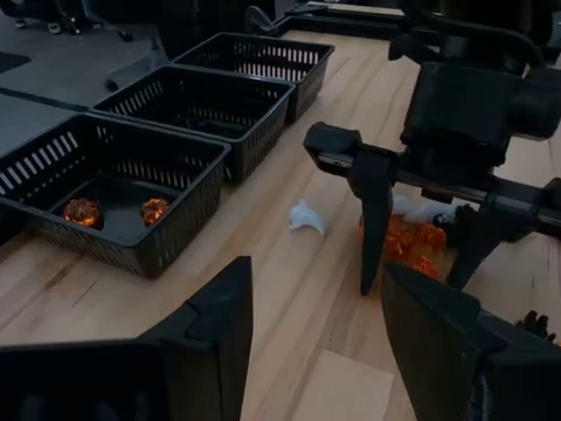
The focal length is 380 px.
(1) Up or down, and how much, to bring the fingers in line with the dark bin at (247, 54) in the wrist camera picture?
Solution: up 8.2 cm
(2) how much distance between gripper fingers and the black basket at (117, 163)
Solution: 29.1 cm
(3) After a 70 cm push forward along its pointing axis, is the end effector still shy of the dark bin at (247, 54)? True or false?
Solution: false
(4) How far does the dark bin at (247, 54) sit to either side of the jaws?
Solution: left 7.9 cm
